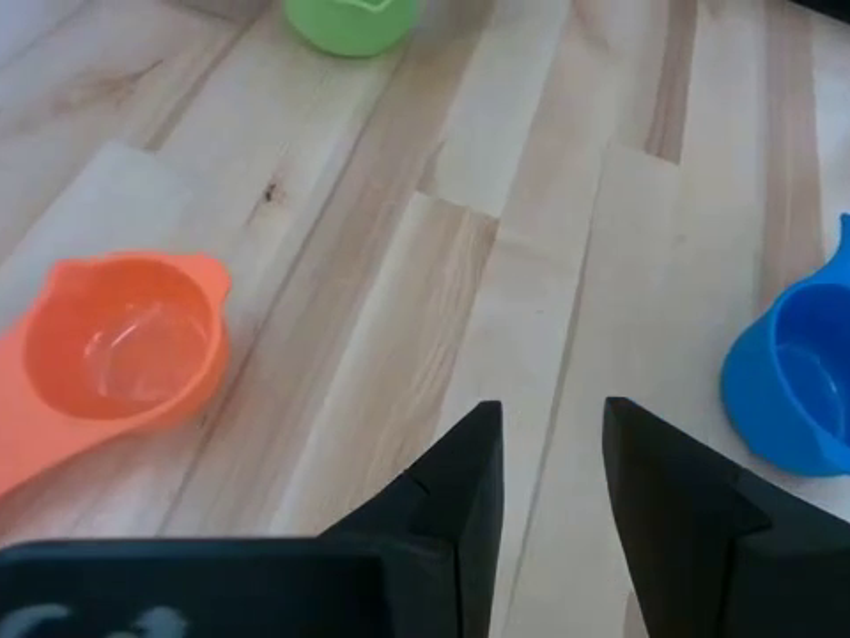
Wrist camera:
From the hand's current position, the small orange plastic cup at x=101, y=369 is to the left.
The green cup at x=355, y=27 sits 10.1 in from the gripper's fingertips.
The along-axis distance from the fingertips to the small orange plastic cup at x=101, y=369 works out to 3.4 in.
